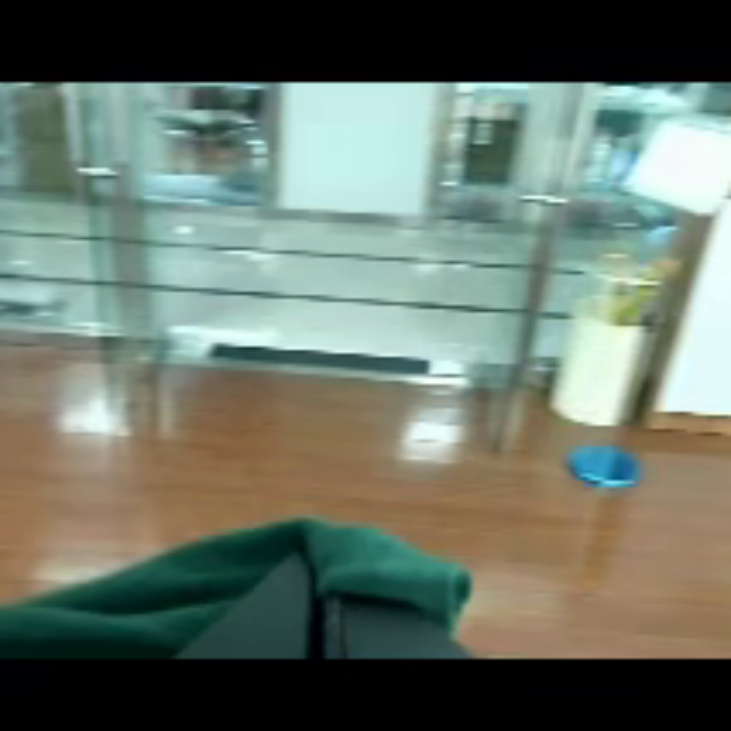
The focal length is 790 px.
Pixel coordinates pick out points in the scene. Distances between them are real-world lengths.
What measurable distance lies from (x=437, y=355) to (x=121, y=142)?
0.570 metres

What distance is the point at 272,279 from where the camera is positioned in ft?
4.039

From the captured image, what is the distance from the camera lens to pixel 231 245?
1.211 m

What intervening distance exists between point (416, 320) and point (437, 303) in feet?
0.136

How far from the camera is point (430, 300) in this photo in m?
1.232

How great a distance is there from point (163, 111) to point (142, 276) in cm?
25.1

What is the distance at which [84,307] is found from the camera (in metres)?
1.241

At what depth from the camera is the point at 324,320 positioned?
1254mm

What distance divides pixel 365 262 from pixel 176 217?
0.294 m

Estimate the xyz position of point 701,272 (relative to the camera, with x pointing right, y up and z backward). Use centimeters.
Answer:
(45.1, 12.3, -110.6)

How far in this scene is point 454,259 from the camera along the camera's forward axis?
1.202 m

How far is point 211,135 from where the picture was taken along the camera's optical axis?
3.781 ft

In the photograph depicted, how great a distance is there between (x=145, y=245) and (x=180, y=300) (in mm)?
101

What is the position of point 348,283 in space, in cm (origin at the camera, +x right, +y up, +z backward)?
(-2.7, 12.7, -122.8)

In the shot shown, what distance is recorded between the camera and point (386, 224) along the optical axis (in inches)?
46.80

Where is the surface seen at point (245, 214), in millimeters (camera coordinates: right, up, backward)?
(-181, 227, -1188)

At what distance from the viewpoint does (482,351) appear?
4.135 ft

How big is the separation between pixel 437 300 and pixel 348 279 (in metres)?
0.141
